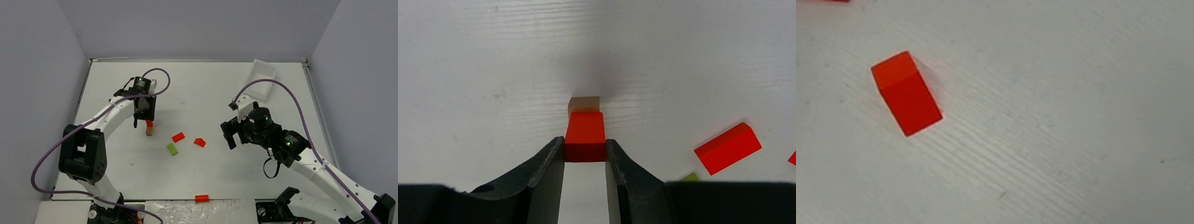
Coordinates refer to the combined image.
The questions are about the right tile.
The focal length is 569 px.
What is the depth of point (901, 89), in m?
0.32
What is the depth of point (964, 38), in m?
0.34
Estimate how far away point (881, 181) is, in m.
0.33
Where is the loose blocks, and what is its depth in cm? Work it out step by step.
Pixel: (905, 91)
Edge pixels: (888, 59), (924, 128)
Size in the image = sqrt((924 - 888)**2 + (128 - 59)**2) = 78 px
Physical size ~ 4.5 cm
Distance from the camera = focal length * physical size / size in the image = 569 * 4.5 / 78 = 32.8 cm
